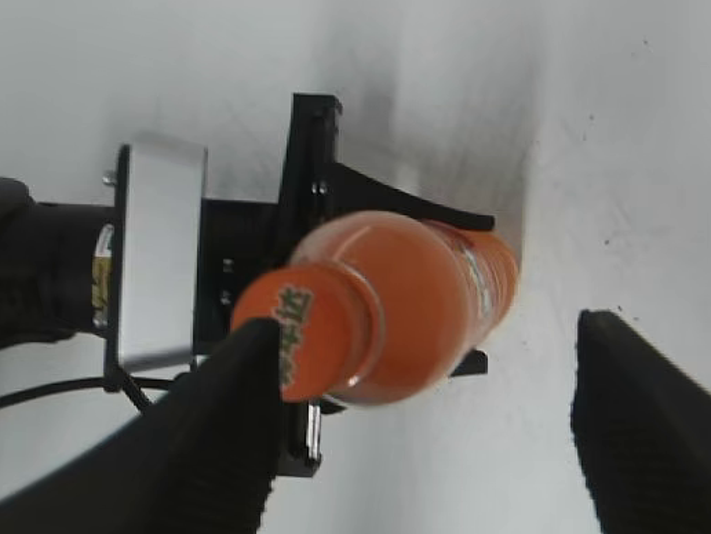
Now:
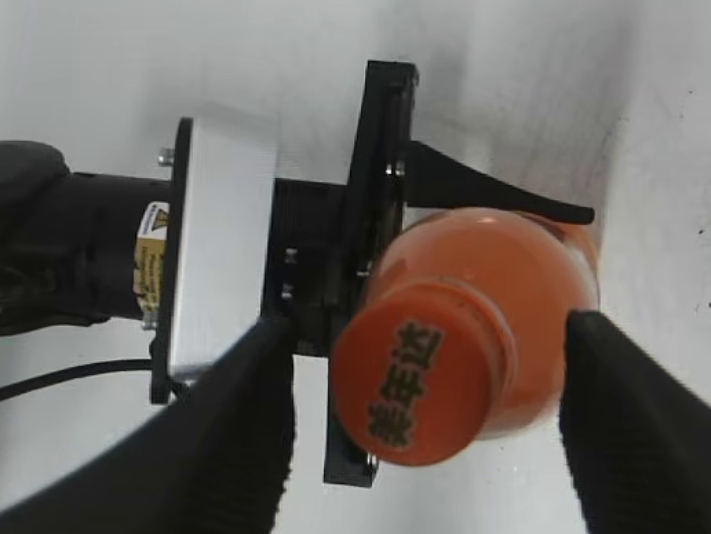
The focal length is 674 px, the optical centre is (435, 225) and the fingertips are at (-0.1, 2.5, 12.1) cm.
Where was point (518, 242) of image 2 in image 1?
[398, 234]
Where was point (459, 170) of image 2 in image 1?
[373, 186]
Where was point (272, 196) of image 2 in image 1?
[200, 209]
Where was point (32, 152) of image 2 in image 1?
[2, 186]
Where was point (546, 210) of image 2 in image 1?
[452, 219]
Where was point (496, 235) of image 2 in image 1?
[378, 228]
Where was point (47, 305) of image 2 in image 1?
[15, 325]
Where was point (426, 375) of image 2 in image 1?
[301, 327]
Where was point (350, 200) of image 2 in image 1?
[281, 216]
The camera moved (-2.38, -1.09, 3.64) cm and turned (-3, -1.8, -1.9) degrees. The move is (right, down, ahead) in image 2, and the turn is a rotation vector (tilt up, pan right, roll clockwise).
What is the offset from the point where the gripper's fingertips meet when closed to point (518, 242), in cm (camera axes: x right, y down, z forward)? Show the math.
In image 1: (398, 234)
Lens distortion: small
Corrected for the turn = (398, 234) rotated by (3, 1.8, 1.9) degrees = (419, 198)
Disparity in x = 419 - 518 = -99 px
Pixels from centre = 419 - 435 = -16 px
Depth = (focal length · move right - pixels from centre · move ahead) / disparity = (674 · (-2.38) - (-16) · 3.64) / (-99) = (-1604.12 - (-58.24)) / (-99) = -1545.88 / (-99) = 15.6 cm
Right of the camera = (x - centre x) · depth / focal length = (518 - 435) · 15.6 / 674 = 1.9 cm
Down from the camera = (y - centre y) · depth / focal length = (242 - 225) · 15.6 / 674 = 0.4 cm
Offset = (right, down, depth) - fingertips = (1.9, 0.4, 15.6) - (-0.1, 2.5, 12.1) = (2.0, -2.1, 3.5) cm
If I closed now, would that point be between the fingertips? no
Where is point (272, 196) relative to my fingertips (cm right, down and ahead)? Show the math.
In image 1: (200, 209)
Lens distortion: small
Corrected for the turn = (200, 209) rotated by (3, 1.8, 1.9) degrees = (224, 167)
Disparity in x = 224 - 272 = -48 px
Pixels from centre = 224 - 435 = -211 px
Depth = (focal length · move right - pixels from centre · move ahead) / disparity = (674 · (-2.38) - (-211) · 3.64) / (-48) = (-1604.12 - (-768.04)) / (-48) = -836.08 / (-48) = 17.4 cm
Right of the camera = (x - centre x) · depth / focal length = (272 - 435) · 17.4 / 674 = -4.2 cm
Down from the camera = (y - centre y) · depth / focal length = (196 - 225) · 17.4 / 674 = -0.7 cm
Offset = (right, down, depth) - fingertips = (-4.2, -0.7, 17.4) - (-0.1, 2.5, 12.1) = (-4.1, -3.2, 5.3) cm
If I closed now, would that point be between the fingertips? no
